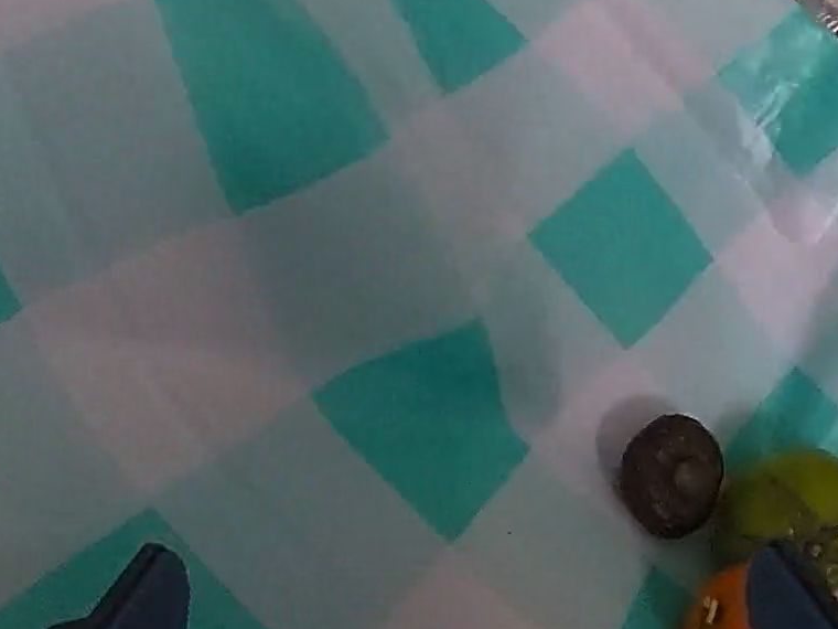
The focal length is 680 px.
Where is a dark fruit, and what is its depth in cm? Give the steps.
Pixel: (672, 475)
Edge pixels: (631, 515), (715, 438)
Apparent span = √((715 − 631)² + (515 − 438)²) = 114 px
True span ≈ 3.9 cm
Distance from the camera = focal length × true span ÷ apparent span = 680 × 3.9 ÷ 114 = 23.3 cm
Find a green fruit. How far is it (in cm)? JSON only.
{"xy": [802, 508], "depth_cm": 20.1}
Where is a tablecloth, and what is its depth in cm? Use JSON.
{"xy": [251, 96], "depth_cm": 14.2}
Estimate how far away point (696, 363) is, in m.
0.25
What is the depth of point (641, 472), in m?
0.21
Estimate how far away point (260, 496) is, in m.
0.15
